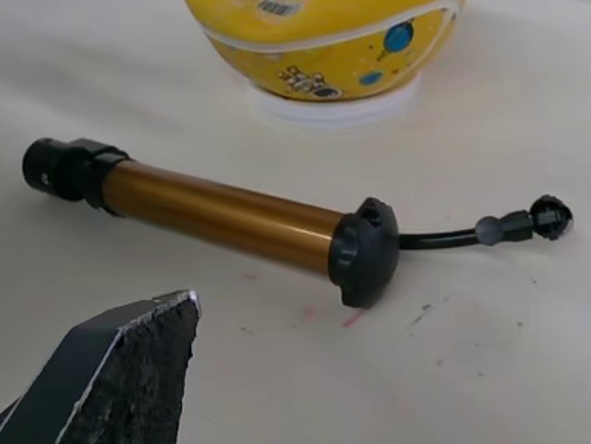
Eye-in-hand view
For this image, determine the depth of point column 179, row 118.
=> 39.1 cm
camera distance: point column 313, row 78 less than point column 337, row 297? (yes/no)
=> no
So which is further, point column 117, row 98 or point column 282, row 225?
=> point column 117, row 98
Which is closest to the camera between point column 325, row 123 and point column 404, row 239?
=> point column 404, row 239
